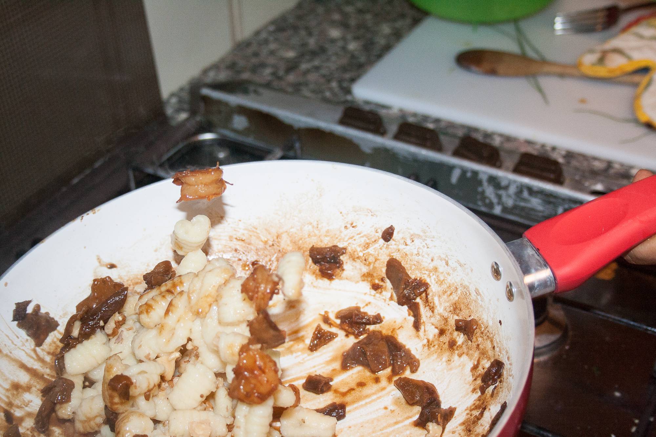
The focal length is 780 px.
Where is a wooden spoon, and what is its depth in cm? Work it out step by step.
Location: (524, 66)
Edges: (455, 59), (641, 80)
Size in pixels = sqrt((641 - 455)^2 + (80 - 59)^2) = 187 px
True size ≈ 24.0 cm
Distance from the camera = focal length * true size / size in pixels = 780 * 24.0 / 187 = 100.1 cm
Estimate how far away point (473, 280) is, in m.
0.67
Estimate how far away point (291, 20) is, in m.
1.19
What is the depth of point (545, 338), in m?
0.72
